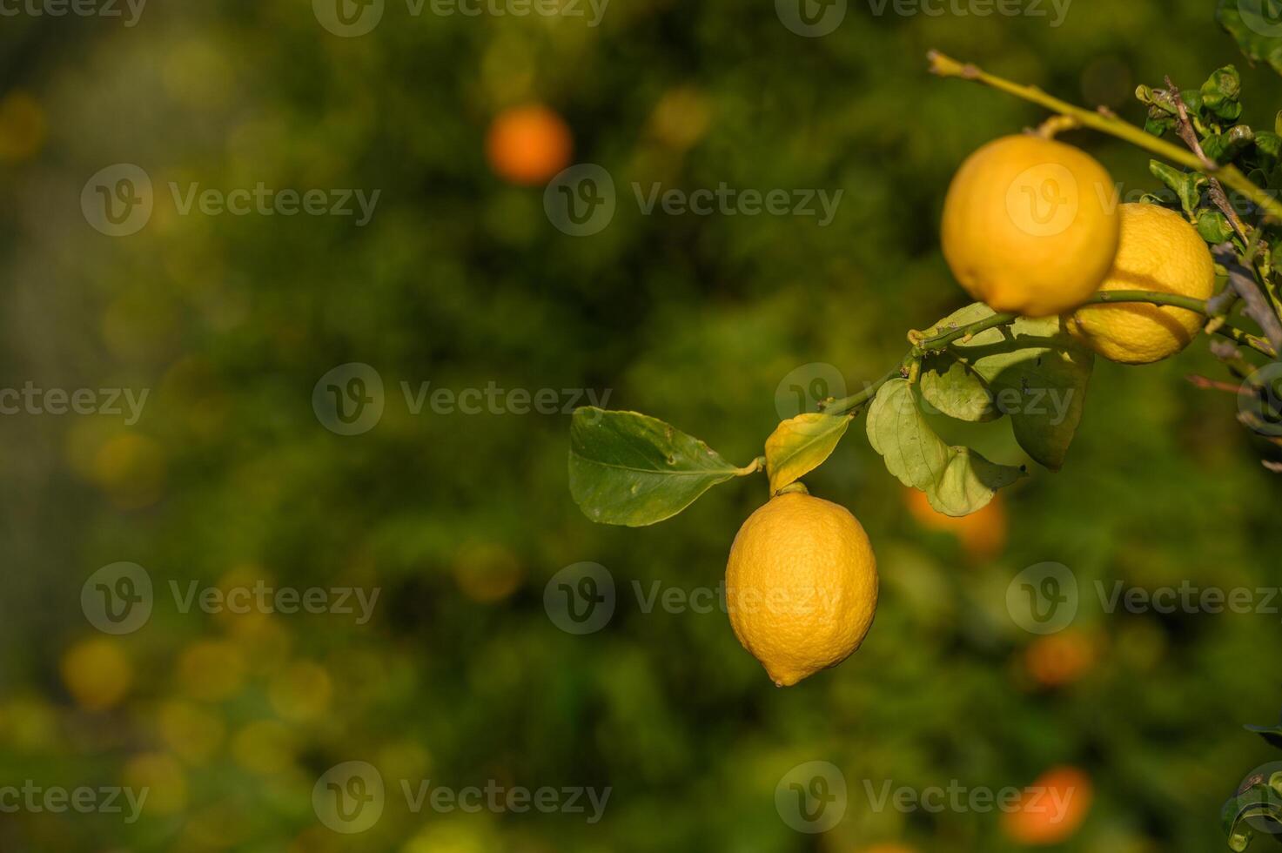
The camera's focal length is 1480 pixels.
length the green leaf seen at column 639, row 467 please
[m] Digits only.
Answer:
0.077
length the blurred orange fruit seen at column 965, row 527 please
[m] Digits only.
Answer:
0.083
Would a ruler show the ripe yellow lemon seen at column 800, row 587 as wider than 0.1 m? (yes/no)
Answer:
no
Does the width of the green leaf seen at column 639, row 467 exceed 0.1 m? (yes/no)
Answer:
no
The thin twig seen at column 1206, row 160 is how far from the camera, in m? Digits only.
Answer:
0.523
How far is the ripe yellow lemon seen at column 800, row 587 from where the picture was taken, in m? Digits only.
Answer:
0.599
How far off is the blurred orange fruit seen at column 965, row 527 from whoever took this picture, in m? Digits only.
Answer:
1.150
